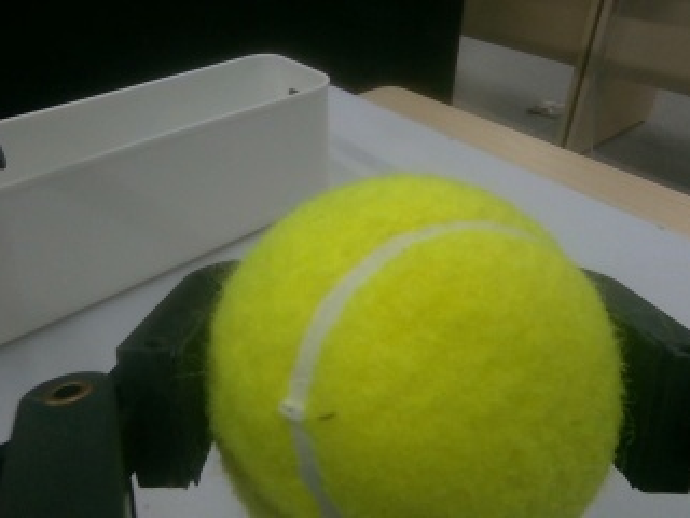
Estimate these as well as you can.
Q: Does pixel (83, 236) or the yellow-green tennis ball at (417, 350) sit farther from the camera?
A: pixel (83, 236)
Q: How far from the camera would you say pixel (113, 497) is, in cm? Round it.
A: 5
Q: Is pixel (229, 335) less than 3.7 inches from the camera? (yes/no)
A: yes
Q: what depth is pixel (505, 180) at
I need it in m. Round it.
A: 0.40
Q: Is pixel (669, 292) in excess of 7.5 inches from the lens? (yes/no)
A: yes
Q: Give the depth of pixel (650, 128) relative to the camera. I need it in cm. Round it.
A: 190
